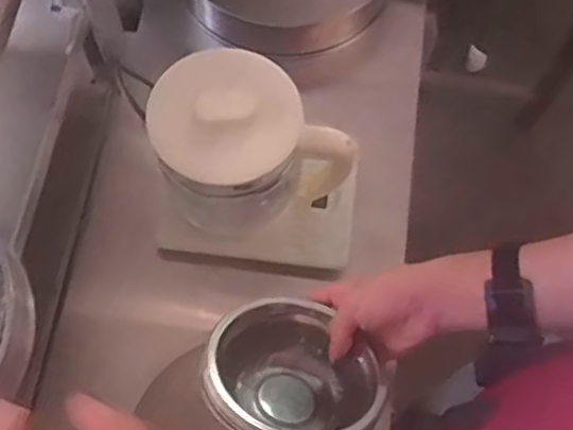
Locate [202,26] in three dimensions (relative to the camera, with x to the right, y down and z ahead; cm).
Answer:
(-12.1, -27.2, 98.6)

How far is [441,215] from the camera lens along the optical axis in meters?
2.075

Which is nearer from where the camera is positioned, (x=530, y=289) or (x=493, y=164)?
(x=530, y=289)

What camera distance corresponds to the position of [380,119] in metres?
0.973

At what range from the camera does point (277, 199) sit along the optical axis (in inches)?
31.60

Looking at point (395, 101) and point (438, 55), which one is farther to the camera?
point (438, 55)

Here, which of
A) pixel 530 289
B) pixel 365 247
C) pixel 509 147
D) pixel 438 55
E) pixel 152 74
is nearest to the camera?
pixel 530 289

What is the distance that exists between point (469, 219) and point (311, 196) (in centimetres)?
139.6

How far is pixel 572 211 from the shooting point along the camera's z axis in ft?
6.914

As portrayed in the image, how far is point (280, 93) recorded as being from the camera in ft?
2.253

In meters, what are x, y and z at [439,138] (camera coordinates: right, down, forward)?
(0.456, -0.227, 2.009)

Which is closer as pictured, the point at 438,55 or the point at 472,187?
the point at 438,55

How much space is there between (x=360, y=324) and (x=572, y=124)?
5.601 feet

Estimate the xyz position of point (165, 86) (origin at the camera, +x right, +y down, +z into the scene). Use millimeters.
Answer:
(-117, -124, 659)

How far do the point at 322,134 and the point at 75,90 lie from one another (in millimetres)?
428

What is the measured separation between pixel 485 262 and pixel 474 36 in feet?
5.546

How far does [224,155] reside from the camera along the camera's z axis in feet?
2.188

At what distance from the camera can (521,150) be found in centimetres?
205.7

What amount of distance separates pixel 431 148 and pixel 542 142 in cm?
35.0

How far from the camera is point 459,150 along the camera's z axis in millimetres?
2039

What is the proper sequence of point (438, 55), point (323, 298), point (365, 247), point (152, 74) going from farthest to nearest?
point (438, 55) → point (152, 74) → point (365, 247) → point (323, 298)

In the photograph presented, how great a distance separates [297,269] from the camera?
0.831 m

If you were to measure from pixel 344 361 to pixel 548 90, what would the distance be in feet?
5.507
